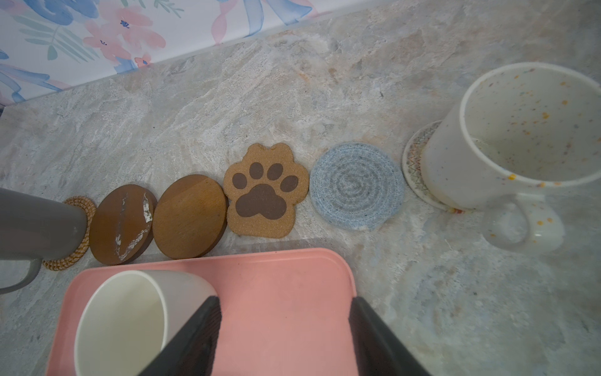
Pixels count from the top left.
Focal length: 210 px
Operator: What's the grasp width for the paw coaster near column 266, row 182? Use millimetres. Roughly is fine.
Robot: 114
Operator: How wide must the gripper open to fit around the grey-blue coaster near column 355, row 182? Use millimetres. Roughly is fine.
Robot: 107
Operator: Depth of the speckled mug from the viewer? Use millimetres. Roughly is fine.
Robot: 204
Operator: what depth is the grey-blue coaster near column 355, row 182 at
Use millimetres. Roughly is fine.
Robot: 252
Operator: how far is the paw coaster near column 266, row 182 from the rattan coaster near column 80, row 201 in real life
Use millimetres. Roughly is fine.
Robot: 315
Operator: What is the distance between the camera and the rattan coaster near column 80, row 201? Use millimetres. Roughly is fine.
Robot: 343
